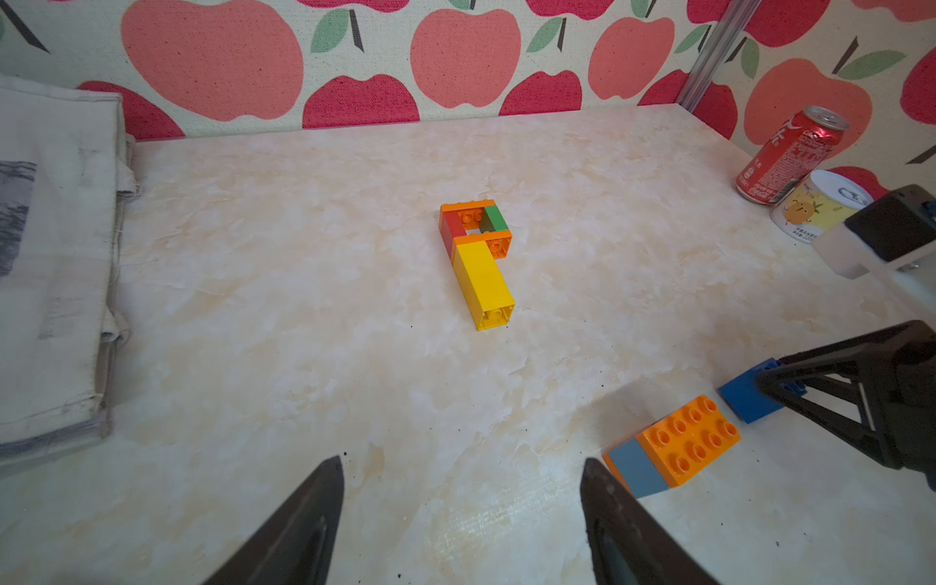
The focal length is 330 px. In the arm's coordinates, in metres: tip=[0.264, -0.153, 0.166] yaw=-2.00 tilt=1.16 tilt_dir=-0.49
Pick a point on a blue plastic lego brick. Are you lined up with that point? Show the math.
Blue plastic lego brick: at (638, 472)
Spot straight below the gripper: (430, 529)
Error right in the picture ≈ 0.139 m
Error up in the picture ≈ 0.027 m
Picture right, in the arm's axes = (cos(yaw), sin(yaw)) = (cos(-2.00), sin(-2.00)) = (-0.416, -0.909)
Picture up, in the arm's axes = (-sin(yaw), cos(yaw)) = (0.909, -0.416)
Move = error right * picture right + error up * picture up = 0.139 * (-0.416, -0.909) + 0.027 * (0.909, -0.416) = (-0.033, -0.138) m
New position = tip + move = (0.264, -0.153) + (-0.033, -0.138) = (0.231, -0.291) m
Distance to move = sqrt((-0.033)^2 + (-0.138)^2) = 0.142 m
Lined up (within 0.02 m)? 0.142 >= 0.02, so no
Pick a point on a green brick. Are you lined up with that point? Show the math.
Green brick: at (492, 222)
Spot straight below the gripper: (430, 529)
Error right in the picture ≈ 0.051 m
Error up in the picture ≈ 0.256 m
Picture right, in the arm's axes = (cos(yaw), sin(yaw)) = (cos(-2.00), sin(-2.00)) = (-0.416, -0.909)
Picture up, in the arm's axes = (-sin(yaw), cos(yaw)) = (0.909, -0.416)
Move = error right * picture right + error up * picture up = 0.051 * (-0.416, -0.909) + 0.256 * (0.909, -0.416) = (0.211, -0.153) m
New position = tip + move = (0.264, -0.153) + (0.211, -0.153) = (0.475, -0.306) m
Distance to move = sqrt(0.211^2 + (-0.153)^2) = 0.261 m
Lined up (within 0.02 m)? 0.261 >= 0.02, so no
